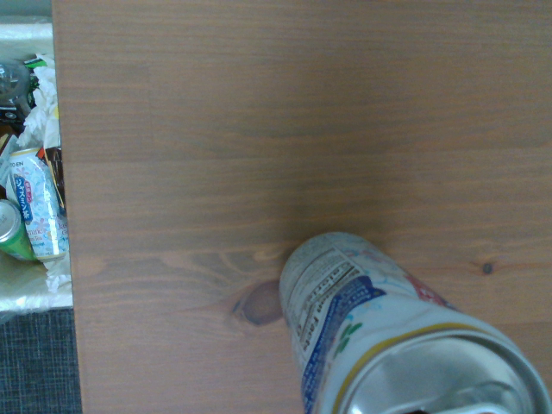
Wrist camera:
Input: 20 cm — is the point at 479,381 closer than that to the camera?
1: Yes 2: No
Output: 1
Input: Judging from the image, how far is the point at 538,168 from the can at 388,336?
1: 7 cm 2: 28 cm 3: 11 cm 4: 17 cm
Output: 4
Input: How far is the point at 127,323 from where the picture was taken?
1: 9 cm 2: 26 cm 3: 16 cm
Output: 2
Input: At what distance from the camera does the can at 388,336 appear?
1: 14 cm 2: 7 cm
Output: 1
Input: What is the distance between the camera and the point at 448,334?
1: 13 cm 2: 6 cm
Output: 1
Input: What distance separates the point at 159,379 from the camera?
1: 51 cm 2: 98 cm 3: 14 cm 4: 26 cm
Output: 4
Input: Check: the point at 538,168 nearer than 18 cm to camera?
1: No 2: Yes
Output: 1
